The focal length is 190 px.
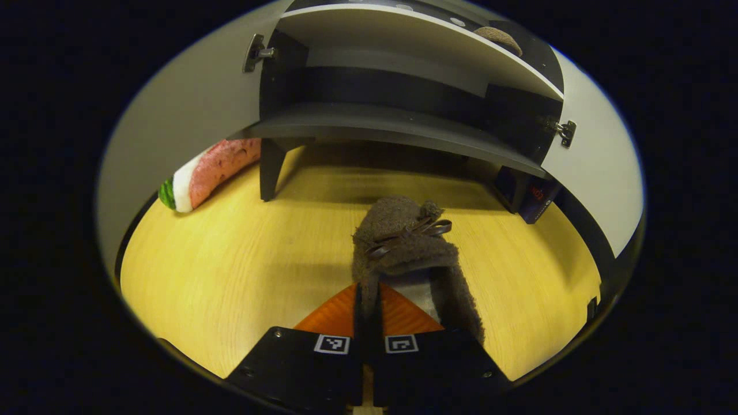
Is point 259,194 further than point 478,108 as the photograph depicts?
No

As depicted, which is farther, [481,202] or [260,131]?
[481,202]

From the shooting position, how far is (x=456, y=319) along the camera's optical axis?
0.11 meters

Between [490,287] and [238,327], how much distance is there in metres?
0.28

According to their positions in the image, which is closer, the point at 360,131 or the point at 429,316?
the point at 429,316

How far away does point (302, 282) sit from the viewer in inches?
6.27

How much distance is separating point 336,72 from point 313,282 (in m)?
0.44

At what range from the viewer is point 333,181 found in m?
0.29

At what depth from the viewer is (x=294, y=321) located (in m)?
0.13

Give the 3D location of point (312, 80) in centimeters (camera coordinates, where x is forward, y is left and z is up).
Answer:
(29.9, 12.7, 32.9)

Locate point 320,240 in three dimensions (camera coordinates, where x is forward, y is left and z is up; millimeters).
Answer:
(203, 55, -38)

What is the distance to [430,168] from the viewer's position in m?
0.36

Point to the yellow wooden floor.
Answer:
(243, 259)

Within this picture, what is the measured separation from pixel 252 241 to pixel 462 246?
0.26m

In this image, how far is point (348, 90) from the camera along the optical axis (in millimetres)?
333

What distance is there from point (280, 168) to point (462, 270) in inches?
10.82

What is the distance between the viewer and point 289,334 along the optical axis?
0.07 meters

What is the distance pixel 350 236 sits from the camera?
0.690ft
